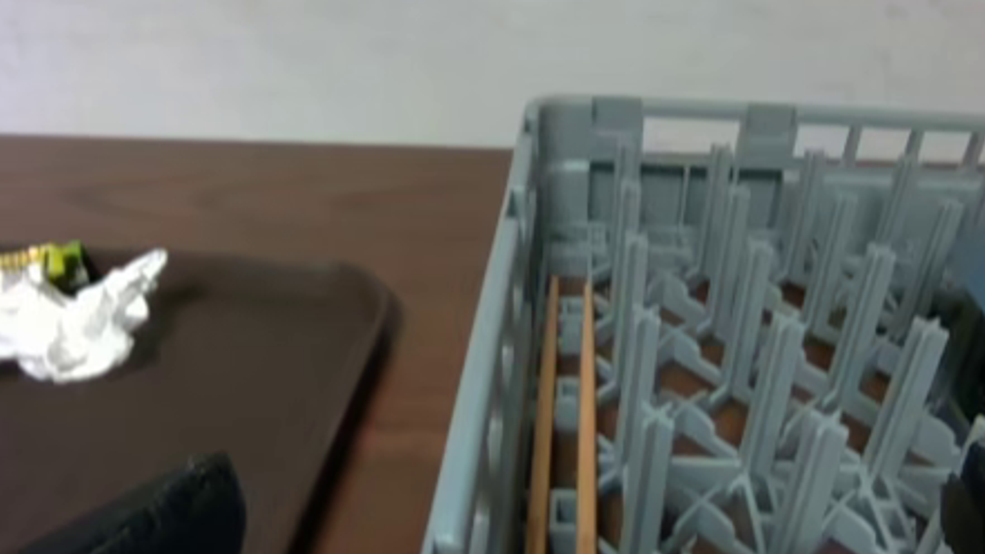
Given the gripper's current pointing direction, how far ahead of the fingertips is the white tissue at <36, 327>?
224 millimetres
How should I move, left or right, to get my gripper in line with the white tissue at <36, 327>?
Left
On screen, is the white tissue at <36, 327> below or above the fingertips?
Above
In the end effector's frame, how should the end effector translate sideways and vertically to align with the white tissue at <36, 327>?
265 millimetres to the left / 108 millimetres down
